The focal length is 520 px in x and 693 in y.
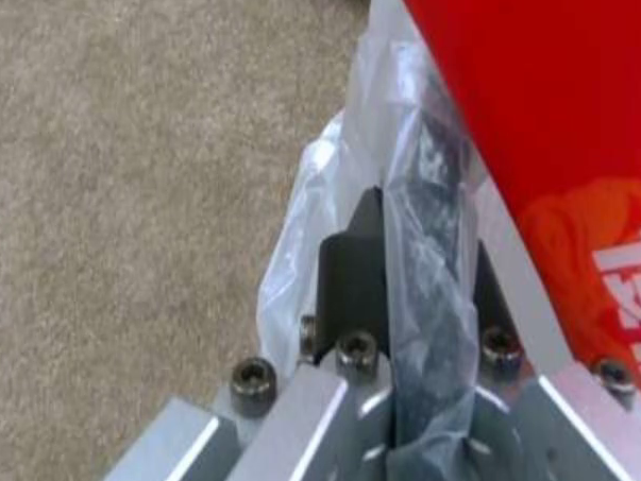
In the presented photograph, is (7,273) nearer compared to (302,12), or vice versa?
(7,273)

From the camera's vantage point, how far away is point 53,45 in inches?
15.36

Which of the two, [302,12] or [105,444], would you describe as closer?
[105,444]

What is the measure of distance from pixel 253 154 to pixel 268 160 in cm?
1.1

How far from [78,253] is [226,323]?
4.12 inches

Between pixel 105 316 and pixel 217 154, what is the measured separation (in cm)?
11.3

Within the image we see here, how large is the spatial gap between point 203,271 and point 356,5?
0.693 ft

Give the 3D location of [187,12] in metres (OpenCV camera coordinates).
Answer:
(-0.105, -0.135, 0.411)

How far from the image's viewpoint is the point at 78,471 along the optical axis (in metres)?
0.316

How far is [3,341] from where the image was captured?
33.0 centimetres

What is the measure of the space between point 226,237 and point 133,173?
7.5 cm

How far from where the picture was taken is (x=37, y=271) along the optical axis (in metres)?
0.344

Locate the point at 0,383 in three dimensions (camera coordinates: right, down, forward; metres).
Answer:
(-0.195, 0.066, 0.323)

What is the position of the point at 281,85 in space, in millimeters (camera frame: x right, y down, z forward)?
(-30, -90, 402)

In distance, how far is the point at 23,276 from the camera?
342 mm

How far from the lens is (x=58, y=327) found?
1.102 ft

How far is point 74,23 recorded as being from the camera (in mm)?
397

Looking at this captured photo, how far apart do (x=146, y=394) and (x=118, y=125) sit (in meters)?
0.147

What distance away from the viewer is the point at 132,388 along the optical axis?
331 mm

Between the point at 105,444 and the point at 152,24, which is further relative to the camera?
the point at 152,24

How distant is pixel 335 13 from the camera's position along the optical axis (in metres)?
0.428
